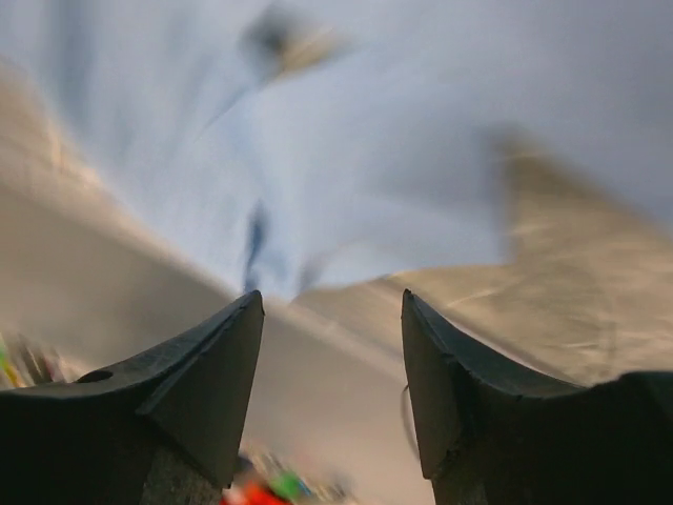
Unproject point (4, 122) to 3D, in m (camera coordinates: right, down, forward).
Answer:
(-0.218, -0.082, 0.262)

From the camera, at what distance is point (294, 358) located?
383mm

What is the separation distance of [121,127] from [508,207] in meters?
0.214

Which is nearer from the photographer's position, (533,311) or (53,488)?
(53,488)

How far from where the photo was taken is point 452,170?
18.9 cm

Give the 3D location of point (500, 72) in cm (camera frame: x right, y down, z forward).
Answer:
(5.8, -6.6, 15.2)

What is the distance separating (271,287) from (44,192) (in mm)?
186

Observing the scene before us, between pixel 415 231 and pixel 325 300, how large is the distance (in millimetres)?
101

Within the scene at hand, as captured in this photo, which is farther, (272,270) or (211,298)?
(211,298)

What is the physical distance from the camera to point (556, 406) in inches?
1.71

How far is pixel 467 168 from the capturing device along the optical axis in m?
0.186

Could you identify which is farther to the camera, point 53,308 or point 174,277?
point 53,308

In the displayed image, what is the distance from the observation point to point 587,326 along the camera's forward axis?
0.236 m

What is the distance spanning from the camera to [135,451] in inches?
2.40

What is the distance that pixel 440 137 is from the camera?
7.05 inches

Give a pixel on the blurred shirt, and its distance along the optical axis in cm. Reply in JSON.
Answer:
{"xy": [400, 137], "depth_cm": 18.5}

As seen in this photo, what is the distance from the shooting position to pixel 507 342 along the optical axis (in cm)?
27.0

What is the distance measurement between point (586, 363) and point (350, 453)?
37.4 cm
